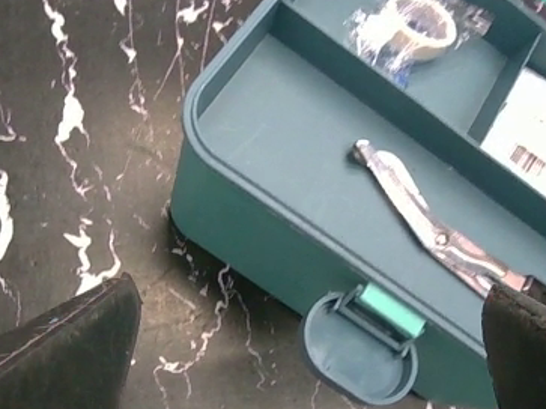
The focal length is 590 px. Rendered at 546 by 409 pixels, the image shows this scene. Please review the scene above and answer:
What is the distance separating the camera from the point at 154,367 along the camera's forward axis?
30.8 cm

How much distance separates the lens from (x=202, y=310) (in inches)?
12.70

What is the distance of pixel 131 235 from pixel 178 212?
3.8cm

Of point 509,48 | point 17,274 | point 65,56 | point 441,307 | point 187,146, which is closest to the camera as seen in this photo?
point 187,146

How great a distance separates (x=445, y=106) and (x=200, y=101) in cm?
11.8

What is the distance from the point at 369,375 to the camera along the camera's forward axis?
0.22 m

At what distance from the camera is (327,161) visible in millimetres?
249

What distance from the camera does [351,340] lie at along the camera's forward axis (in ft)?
0.74

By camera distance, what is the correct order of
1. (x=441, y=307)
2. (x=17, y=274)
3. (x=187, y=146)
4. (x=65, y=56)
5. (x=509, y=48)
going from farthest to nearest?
(x=65, y=56) > (x=17, y=274) > (x=509, y=48) > (x=441, y=307) > (x=187, y=146)

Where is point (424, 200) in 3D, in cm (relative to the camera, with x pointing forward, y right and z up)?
(25.5, 6.7, 0.2)

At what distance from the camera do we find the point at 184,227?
31.5 centimetres

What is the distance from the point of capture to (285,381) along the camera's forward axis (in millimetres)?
322

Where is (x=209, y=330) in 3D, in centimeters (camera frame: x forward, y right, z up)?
(32.1, -3.4, -6.8)

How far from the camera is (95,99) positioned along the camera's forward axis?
0.34m

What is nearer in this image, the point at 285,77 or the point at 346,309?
the point at 346,309

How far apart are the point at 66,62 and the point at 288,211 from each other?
195 mm

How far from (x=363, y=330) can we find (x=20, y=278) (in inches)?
7.11

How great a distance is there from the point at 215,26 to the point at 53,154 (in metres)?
0.13

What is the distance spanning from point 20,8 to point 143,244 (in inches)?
6.04

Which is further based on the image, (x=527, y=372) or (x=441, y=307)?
(x=441, y=307)

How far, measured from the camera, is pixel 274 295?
326 millimetres

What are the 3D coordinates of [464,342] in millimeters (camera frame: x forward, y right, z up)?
(226, 75, -54)

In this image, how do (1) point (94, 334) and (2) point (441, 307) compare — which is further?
(2) point (441, 307)
